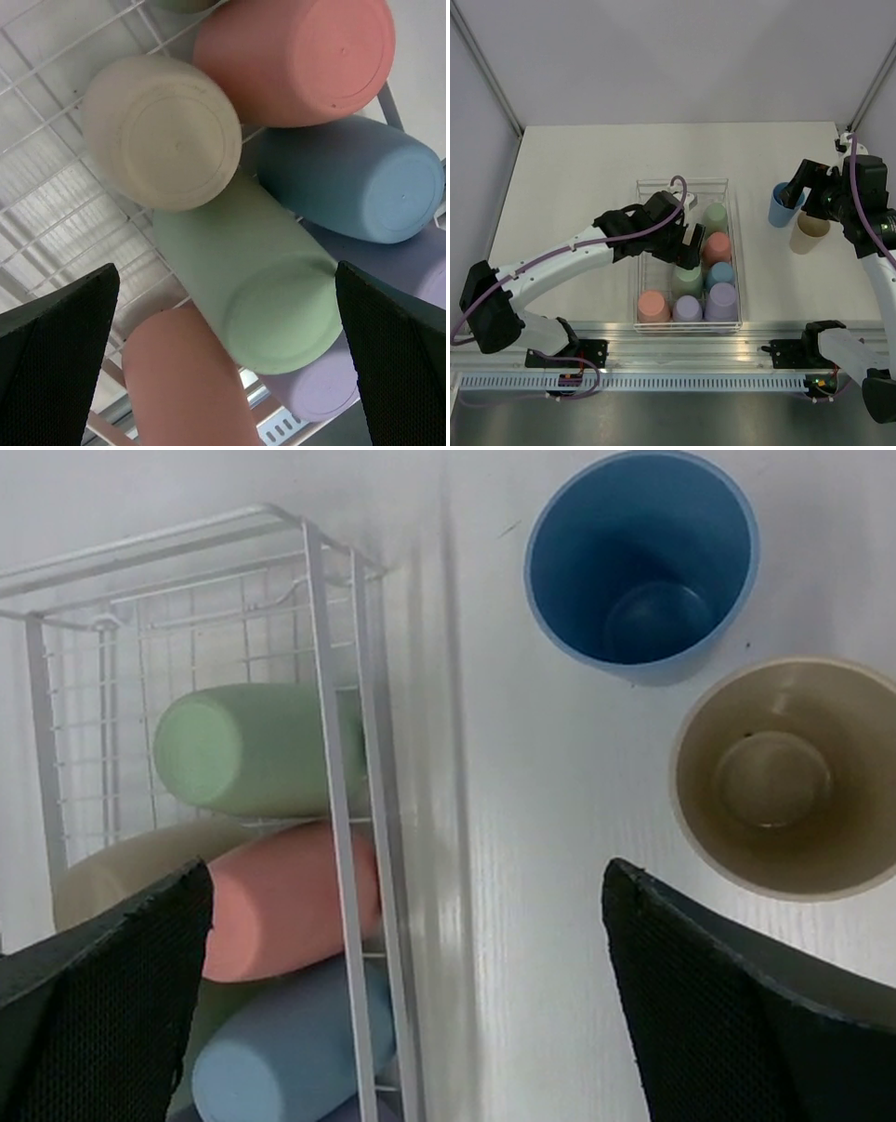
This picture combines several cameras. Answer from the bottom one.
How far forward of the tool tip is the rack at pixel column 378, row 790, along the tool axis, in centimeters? 17.8 cm.
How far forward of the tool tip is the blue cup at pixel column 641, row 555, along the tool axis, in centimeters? 23.7 cm.
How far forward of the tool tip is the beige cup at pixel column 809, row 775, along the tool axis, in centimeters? 15.1 cm.
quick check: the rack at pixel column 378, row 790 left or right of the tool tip Left.
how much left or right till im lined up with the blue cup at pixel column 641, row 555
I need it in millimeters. 119 mm to the right.
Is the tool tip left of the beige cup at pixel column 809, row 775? Yes.
